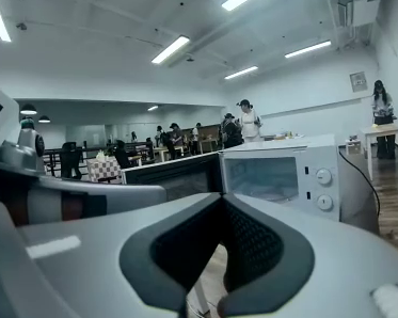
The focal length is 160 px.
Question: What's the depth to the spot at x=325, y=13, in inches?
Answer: Approximately 73.2 inches

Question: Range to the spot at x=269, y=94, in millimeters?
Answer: Approximately 4722 millimeters

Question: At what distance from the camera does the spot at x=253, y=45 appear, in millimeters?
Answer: Approximately 3553 millimeters

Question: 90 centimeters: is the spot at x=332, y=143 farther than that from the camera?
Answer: No

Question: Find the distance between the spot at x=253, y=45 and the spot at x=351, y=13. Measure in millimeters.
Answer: Approximately 2666 millimeters

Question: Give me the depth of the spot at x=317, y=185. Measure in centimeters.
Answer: Approximately 39.7 centimeters

